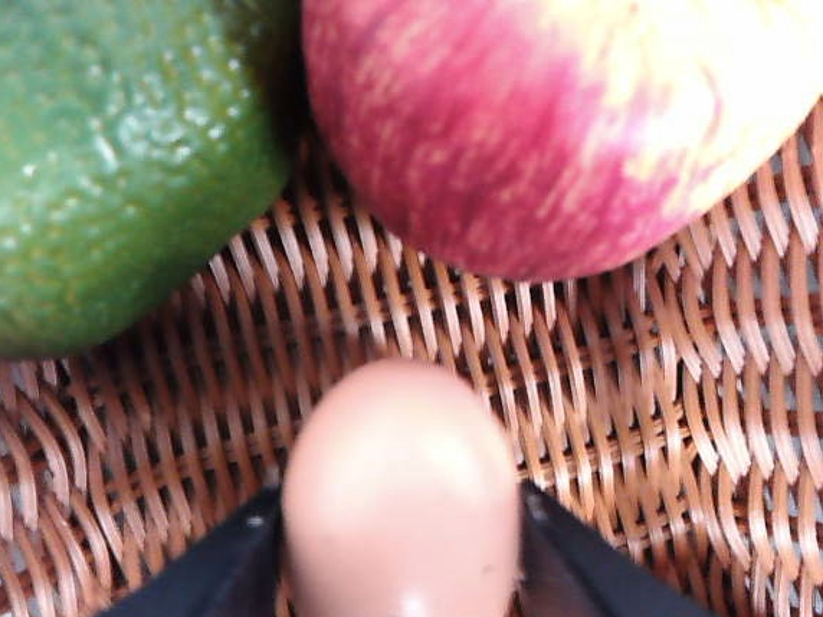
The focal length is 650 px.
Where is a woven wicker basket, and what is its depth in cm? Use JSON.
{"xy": [676, 432], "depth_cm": 14.0}
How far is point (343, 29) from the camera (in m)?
0.073
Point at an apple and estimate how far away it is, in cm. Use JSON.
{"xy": [560, 121], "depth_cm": 6.8}
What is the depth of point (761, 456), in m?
0.127
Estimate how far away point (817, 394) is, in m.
0.117
